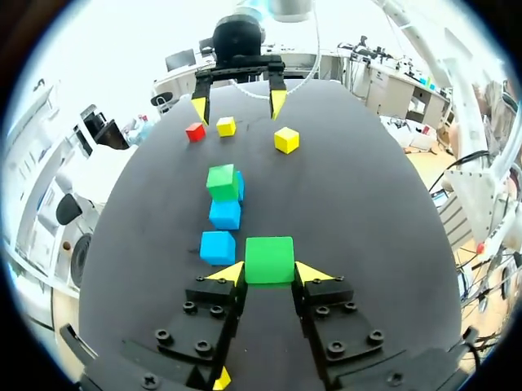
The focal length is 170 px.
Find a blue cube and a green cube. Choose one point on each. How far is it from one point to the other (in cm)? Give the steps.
Blue cube: at (218, 243), depth ≈ 17.3 cm
Green cube: at (269, 256), depth ≈ 10.5 cm
Difference in the image plane ≈ 5.5 cm
Depth difference = 17.3 - 10.5 = 6.8 cm
Total distance = sqrt(difference in the image plane^2 + depth difference^2) = sqrt(5.5^2 + 6.8^2) = 8.7 cm
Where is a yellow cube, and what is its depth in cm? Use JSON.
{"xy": [285, 138], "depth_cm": 26.8}
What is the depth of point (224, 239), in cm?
17.5
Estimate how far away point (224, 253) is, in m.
0.166
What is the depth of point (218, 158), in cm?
30.1
